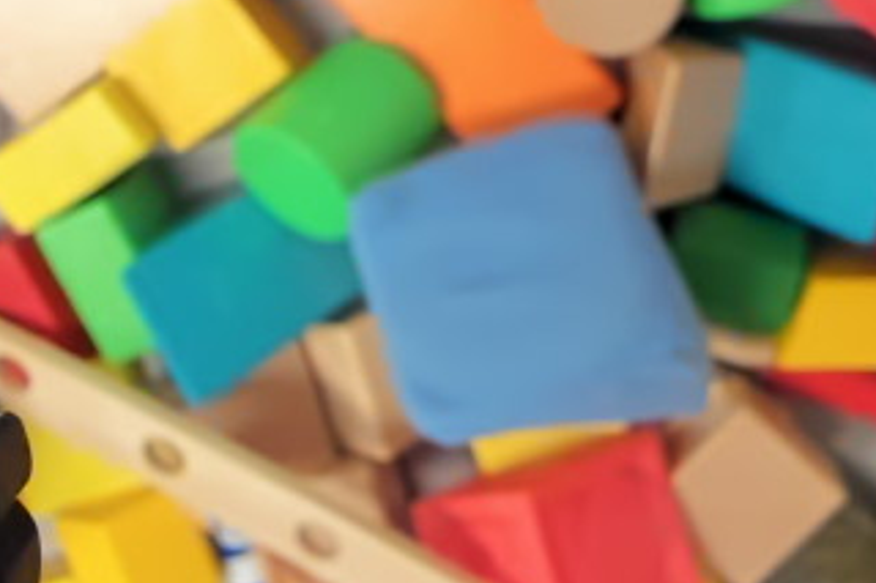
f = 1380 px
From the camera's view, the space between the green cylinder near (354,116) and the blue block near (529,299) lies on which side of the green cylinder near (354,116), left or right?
Right.
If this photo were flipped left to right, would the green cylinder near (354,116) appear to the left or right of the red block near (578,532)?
Right.
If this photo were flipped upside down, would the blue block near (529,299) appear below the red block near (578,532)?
Yes.
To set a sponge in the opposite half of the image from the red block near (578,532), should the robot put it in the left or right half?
Left.
